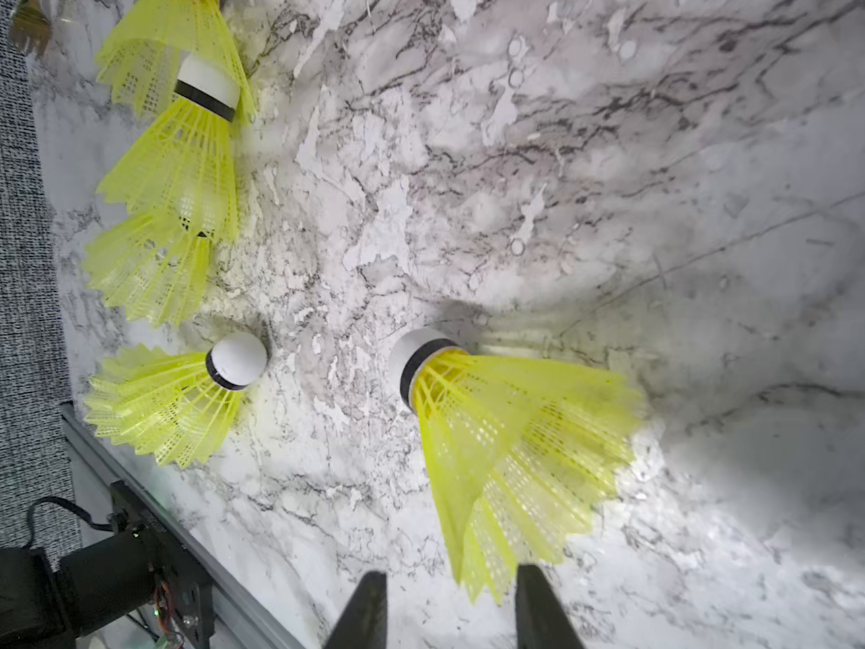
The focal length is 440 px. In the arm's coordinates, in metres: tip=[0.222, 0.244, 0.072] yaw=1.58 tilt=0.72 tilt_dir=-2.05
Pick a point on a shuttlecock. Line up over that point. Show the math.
Shuttlecock: pixel (166, 401)
Spot straight below the gripper: (562, 499)
Offset right in the picture ≈ -0.221 m
Offset up in the picture ≈ -0.001 m
Picture right, in the arm's axes = (cos(yaw), sin(yaw)) = (cos(1.58), sin(1.58)) = (-0.009, 1.000)
Picture up, in the arm's axes = (-sin(yaw), cos(yaw)) = (-1.000, -0.009)
Move = offset right × picture right + offset up × picture up = -0.221 × (-0.009, 1.000) + (-0.001) × (-1.000, -0.009) = (0.003, -0.221) m
New position = tip + move = (0.222, 0.244) + (0.003, -0.221) = (0.225, 0.023) m
Distance to move = √(0.003² + (-0.221)²) = 0.221 m
Lined up before moving (within 0.02 m)? 0.221 ≥ 0.02, so no
